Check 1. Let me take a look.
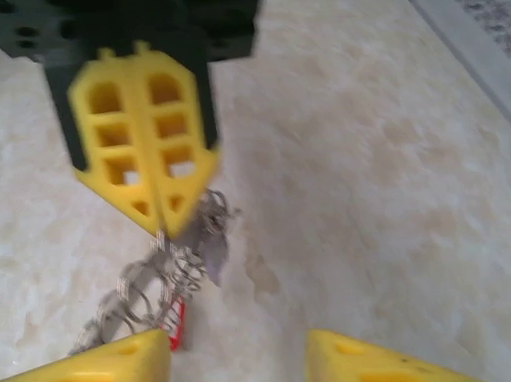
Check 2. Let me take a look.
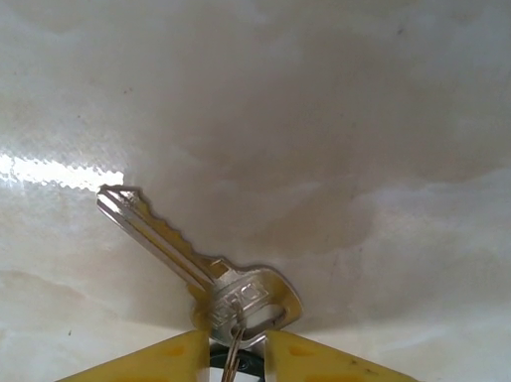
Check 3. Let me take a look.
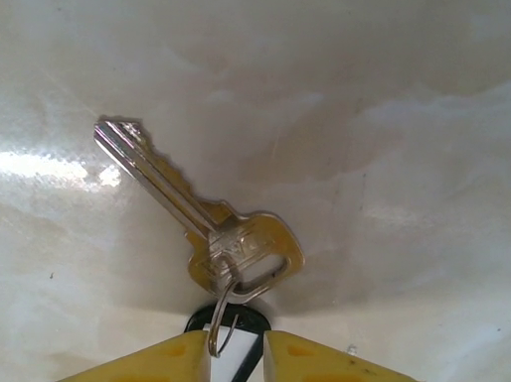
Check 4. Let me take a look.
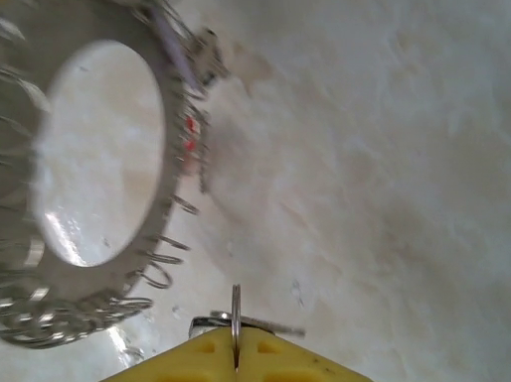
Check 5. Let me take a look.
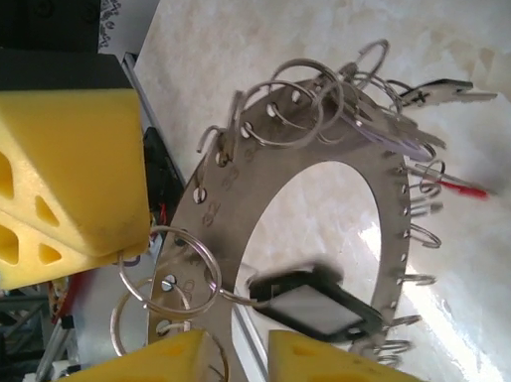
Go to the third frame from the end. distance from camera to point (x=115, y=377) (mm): 67
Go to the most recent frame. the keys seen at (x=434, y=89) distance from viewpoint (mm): 256
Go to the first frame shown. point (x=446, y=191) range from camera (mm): 468
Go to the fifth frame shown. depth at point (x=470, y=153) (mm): 235
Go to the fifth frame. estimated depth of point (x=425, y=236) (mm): 251
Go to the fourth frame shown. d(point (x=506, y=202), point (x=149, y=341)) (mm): 242
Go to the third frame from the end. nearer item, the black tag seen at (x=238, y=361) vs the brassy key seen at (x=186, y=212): brassy key
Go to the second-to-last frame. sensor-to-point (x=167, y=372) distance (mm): 69
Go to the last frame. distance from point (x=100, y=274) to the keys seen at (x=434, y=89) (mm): 607
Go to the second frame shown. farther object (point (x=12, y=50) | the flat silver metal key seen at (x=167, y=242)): flat silver metal key seen at (x=167, y=242)
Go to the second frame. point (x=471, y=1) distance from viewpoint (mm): 62
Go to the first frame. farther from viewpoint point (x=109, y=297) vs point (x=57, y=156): point (x=57, y=156)
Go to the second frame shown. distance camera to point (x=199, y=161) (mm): 73
